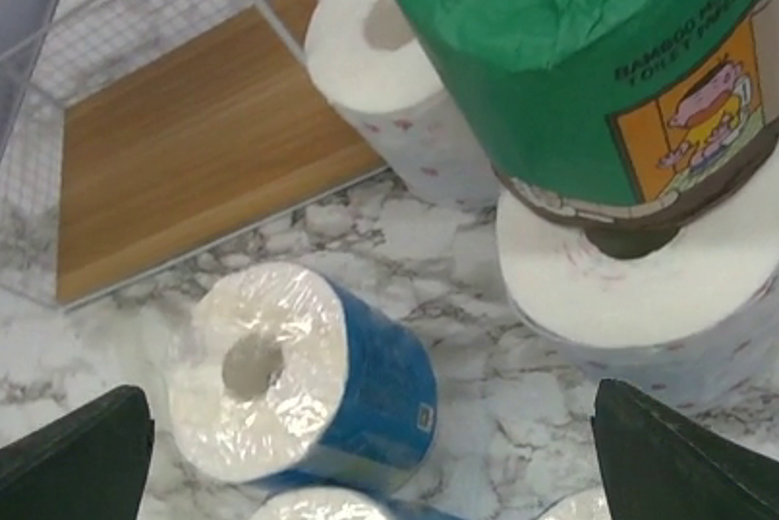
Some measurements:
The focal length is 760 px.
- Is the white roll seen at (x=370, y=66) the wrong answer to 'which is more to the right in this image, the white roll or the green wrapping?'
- Yes.
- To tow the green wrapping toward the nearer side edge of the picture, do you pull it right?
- Yes.
